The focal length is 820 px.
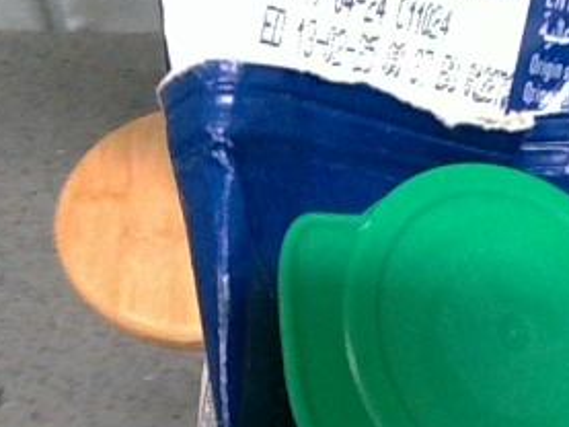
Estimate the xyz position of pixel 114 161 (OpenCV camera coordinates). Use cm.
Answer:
(-7.5, -2.2, 37.6)

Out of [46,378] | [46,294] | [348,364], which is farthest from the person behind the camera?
[46,294]

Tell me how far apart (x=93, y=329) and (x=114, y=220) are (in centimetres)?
4.9

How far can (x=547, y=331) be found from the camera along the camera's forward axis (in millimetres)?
60

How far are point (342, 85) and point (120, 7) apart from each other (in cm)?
39.8

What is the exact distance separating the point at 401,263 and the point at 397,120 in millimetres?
16

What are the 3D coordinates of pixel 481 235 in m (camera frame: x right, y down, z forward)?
(0.015, 0.002, 0.062)

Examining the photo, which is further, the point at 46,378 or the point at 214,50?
the point at 46,378

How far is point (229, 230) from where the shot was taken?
63 millimetres

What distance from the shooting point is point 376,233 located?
0.198ft

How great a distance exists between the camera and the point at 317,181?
0.068m

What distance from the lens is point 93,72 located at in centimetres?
43.6

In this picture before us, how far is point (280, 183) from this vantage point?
6.7cm

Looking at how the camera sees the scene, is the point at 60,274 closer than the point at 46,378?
No

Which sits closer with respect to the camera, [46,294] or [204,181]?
[204,181]

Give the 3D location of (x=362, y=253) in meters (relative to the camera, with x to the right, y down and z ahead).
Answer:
(0.006, 0.003, 0.060)

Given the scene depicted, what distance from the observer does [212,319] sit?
6.3cm

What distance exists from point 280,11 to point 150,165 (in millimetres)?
309

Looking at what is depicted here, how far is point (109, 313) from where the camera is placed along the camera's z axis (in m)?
0.324

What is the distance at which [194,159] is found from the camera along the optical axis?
2.55 inches

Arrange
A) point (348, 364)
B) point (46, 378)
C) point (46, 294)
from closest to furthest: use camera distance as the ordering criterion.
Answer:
point (348, 364), point (46, 378), point (46, 294)

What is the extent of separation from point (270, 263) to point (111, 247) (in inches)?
11.33
